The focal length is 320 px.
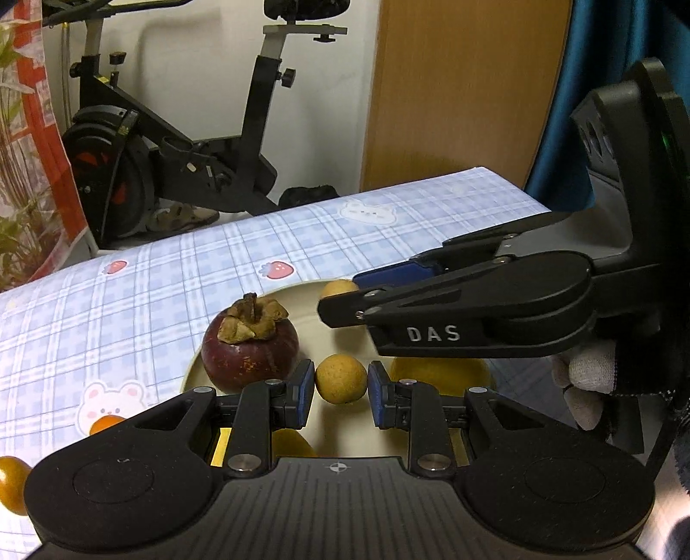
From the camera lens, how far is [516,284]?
3.74 inches

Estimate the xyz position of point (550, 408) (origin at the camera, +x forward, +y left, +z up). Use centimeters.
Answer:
(18.6, -15.8, -8.7)

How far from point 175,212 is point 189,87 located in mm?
471

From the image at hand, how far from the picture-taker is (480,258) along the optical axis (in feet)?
0.533

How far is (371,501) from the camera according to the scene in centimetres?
5.0

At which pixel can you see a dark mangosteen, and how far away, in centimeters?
(250,349), 15.6 centimeters

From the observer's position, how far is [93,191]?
2.650 feet

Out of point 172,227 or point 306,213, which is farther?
point 172,227

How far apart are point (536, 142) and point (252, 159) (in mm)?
705

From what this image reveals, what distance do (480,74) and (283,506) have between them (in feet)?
1.814

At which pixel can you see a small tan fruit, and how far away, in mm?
(341,378), 134 mm

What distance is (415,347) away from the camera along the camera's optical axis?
0.124m

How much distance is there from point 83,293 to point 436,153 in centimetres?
53.8

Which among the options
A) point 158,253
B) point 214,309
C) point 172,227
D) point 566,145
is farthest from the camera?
point 172,227

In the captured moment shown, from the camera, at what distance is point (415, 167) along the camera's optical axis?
513 mm

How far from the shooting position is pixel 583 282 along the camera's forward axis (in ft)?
0.257

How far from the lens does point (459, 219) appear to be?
13.90 inches

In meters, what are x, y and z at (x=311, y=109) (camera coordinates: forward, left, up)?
(0.964, 0.084, 0.613)

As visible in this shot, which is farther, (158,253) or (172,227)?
(172,227)
